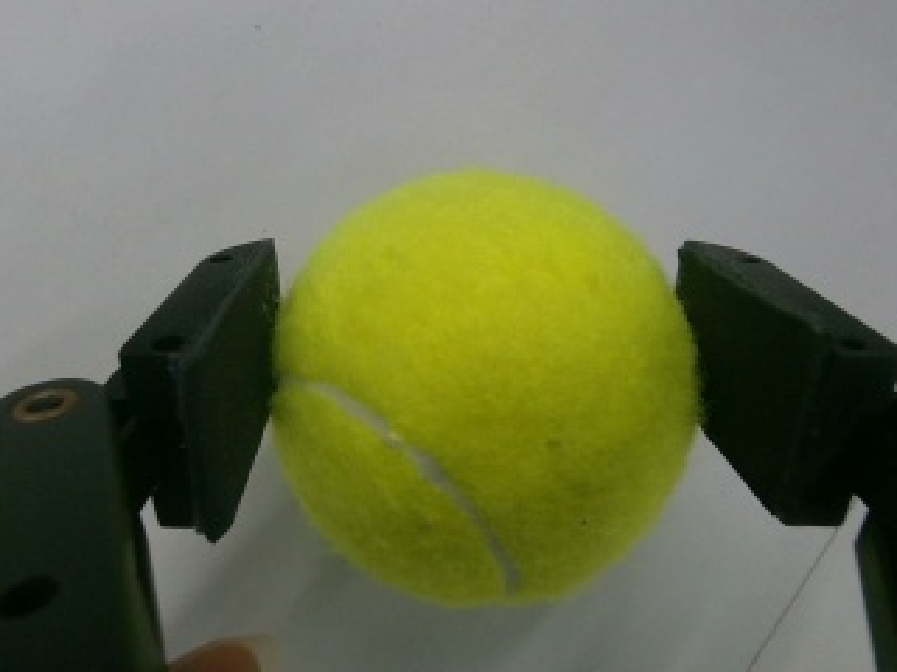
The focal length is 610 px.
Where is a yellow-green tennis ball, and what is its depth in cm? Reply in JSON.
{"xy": [483, 401], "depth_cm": 8.1}
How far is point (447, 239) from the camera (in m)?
0.088
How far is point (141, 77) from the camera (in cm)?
14.9
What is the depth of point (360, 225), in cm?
9.7
